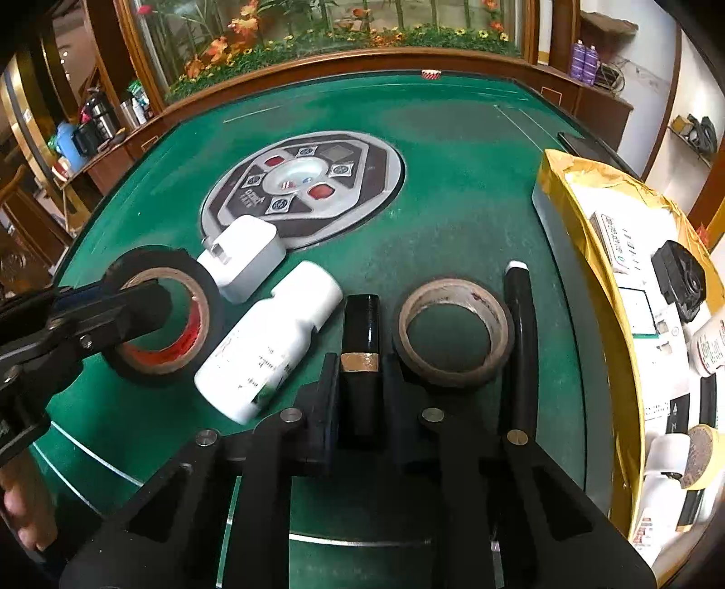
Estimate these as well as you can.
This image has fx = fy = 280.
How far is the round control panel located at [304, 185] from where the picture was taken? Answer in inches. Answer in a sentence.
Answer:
The round control panel located at [304, 185] appears at a camera distance of 8.3 in.
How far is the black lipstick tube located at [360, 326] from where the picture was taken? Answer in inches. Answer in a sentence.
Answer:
The black lipstick tube located at [360, 326] appears at a camera distance of 5.0 in.
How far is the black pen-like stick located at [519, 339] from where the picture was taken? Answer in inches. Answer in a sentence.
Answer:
The black pen-like stick located at [519, 339] appears at a camera distance of 4.5 in.
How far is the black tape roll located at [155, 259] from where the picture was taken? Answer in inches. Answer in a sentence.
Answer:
The black tape roll located at [155, 259] appears at a camera distance of 3.9 in.
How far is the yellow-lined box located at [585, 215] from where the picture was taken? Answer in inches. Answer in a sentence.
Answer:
The yellow-lined box located at [585, 215] appears at a camera distance of 4.0 in.
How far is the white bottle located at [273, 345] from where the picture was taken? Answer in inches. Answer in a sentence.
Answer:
The white bottle located at [273, 345] appears at a camera distance of 4.4 in.
